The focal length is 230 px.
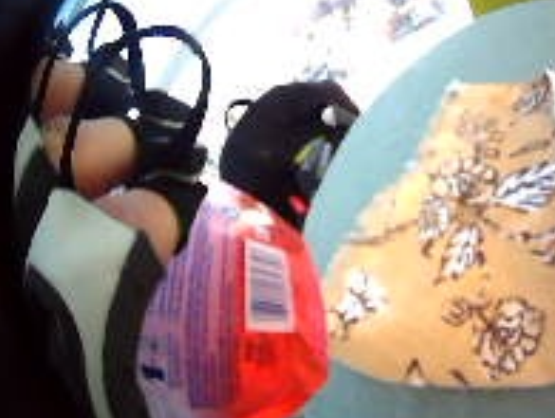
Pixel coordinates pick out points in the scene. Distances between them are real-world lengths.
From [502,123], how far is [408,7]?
105.75 inches

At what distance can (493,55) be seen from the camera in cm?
14.6

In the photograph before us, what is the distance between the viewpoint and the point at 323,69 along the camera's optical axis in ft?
6.856

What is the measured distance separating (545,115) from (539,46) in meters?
0.133

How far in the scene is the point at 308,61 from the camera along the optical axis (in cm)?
217.5

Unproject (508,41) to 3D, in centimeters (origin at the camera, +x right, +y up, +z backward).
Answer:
(26.0, 21.4, -12.9)

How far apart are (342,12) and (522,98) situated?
2.798 meters

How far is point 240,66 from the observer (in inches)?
100.04

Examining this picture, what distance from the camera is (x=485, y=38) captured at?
0.537ft

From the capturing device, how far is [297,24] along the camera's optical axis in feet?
7.281

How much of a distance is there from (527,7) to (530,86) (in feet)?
0.752

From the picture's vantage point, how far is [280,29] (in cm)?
233.0

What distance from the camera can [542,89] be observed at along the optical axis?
3.22 inches

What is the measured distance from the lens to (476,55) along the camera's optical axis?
0.560 feet

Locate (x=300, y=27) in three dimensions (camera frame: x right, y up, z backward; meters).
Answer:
(0.050, 2.072, -2.202)

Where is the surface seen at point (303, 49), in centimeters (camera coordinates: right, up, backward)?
(13.1, 172.2, -220.0)
